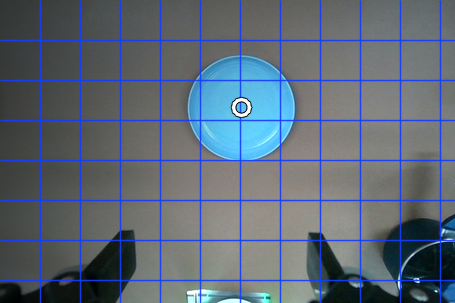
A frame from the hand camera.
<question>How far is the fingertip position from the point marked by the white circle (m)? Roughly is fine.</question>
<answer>0.42 m</answer>
